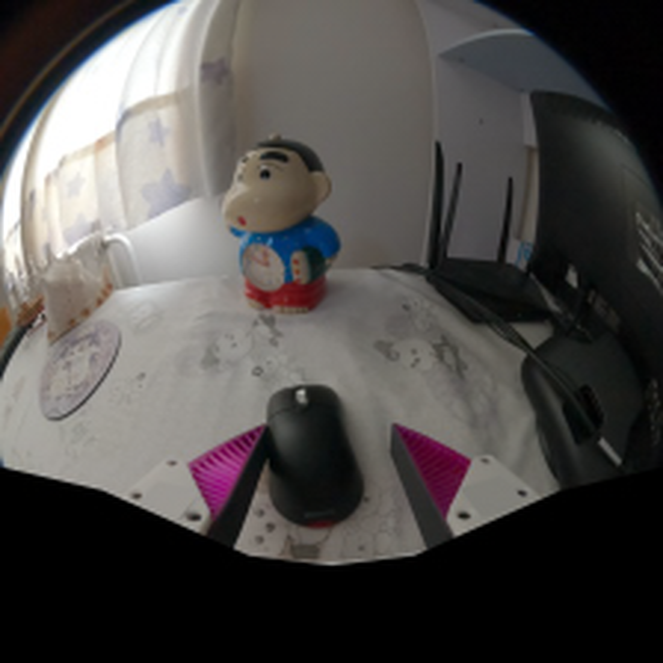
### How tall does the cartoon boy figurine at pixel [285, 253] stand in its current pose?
20.5 centimeters.

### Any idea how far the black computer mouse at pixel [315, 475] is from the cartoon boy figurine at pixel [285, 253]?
23.1 centimeters.

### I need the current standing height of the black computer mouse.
3.3 centimeters.

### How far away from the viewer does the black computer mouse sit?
15.2 centimeters.

